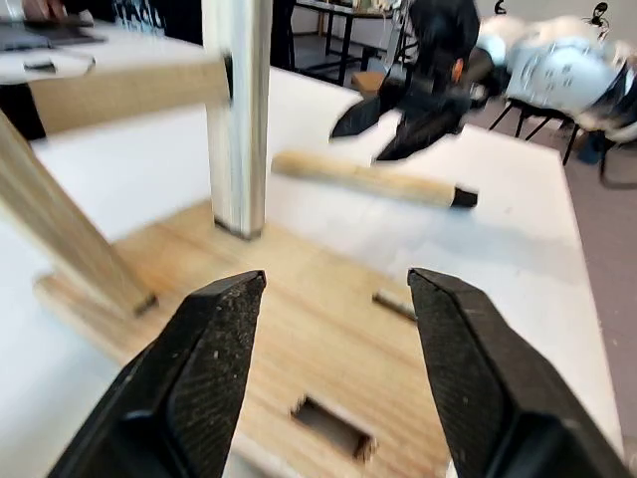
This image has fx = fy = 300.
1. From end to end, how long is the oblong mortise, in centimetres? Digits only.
4.0
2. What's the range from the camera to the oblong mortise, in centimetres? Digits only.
14.7
